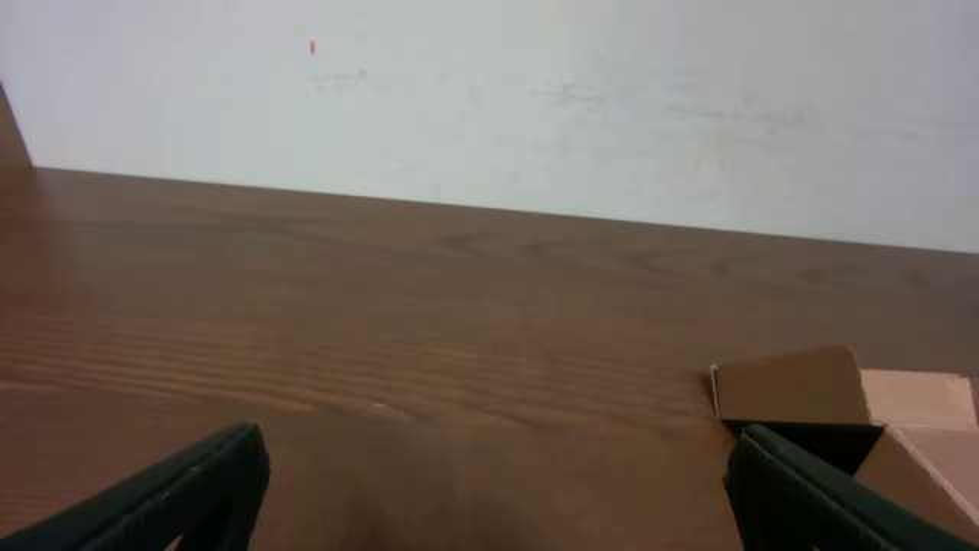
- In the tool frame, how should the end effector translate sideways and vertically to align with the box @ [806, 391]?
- Go 16.9 cm to the right and 10.0 cm down.
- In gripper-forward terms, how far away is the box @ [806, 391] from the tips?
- 14.0 cm more.
